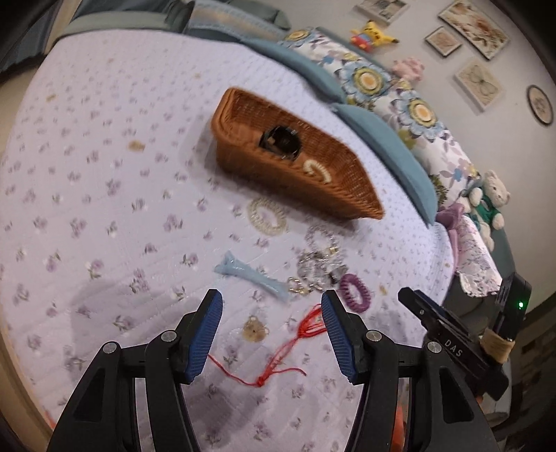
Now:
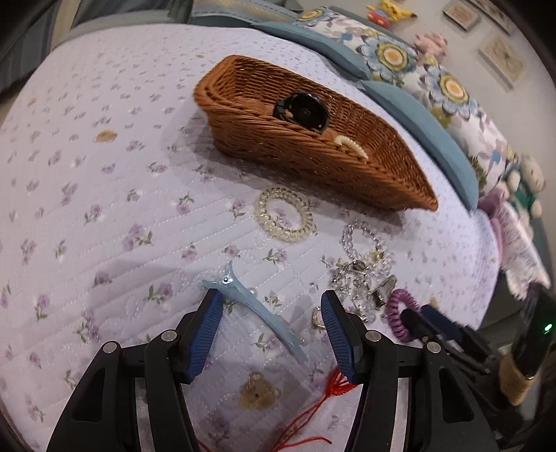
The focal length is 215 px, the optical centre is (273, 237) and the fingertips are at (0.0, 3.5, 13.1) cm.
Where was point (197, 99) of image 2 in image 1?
[214, 133]
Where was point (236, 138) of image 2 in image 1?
[236, 161]
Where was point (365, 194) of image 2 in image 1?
[325, 206]
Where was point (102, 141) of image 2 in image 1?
[134, 150]
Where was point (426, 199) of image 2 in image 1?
[372, 210]
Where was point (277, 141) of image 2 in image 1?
[264, 167]
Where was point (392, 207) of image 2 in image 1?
[347, 216]
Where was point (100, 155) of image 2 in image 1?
[135, 161]
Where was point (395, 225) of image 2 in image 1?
[349, 229]
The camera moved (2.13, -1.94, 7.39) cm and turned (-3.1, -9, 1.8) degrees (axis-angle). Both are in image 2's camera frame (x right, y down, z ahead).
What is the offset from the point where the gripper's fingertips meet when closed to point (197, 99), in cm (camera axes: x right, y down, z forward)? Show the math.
Match in image 1: (214, 133)
Lens distortion: too large to triangulate
Depth by eye ≈ 12.2 cm
Right of the camera ≈ -5.4 cm
Down from the camera ≈ -9.8 cm
From the fingertips = (right, down, depth) - fingertips = (-5.4, -9.8, 12.2) - (0.0, 3.5, 13.1) = (-5.4, -13.3, -0.9) cm
If I closed now, would that point be between the fingertips? no
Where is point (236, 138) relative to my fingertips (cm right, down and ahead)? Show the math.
Match in image 1: (236, 161)
Lens distortion: small
With the camera's turn undone = (236, 161) rotated by (3.1, 9, -1.8) degrees = (267, 150)
Disparity in x = 267 - 236 = 31 px
Pixels from centre = 267 - 273 = -6 px
Depth = (focal length · move right - pixels from centre · move ahead) / disparity = (215 · 2.13 - (-6) · 7.39) / 31 = (457.95 - (-44.34)) / 31 = 502.29 / 31 = 16.2 cm
Right of the camera ≈ -3.0 cm
Down from the camera ≈ -8.2 cm
From the fingertips = (right, down, depth) - fingertips = (-3.0, -8.2, 16.2) - (0.0, 3.5, 13.1) = (-3.0, -11.7, 3.1) cm
If I closed now, would that point be between the fingertips? no
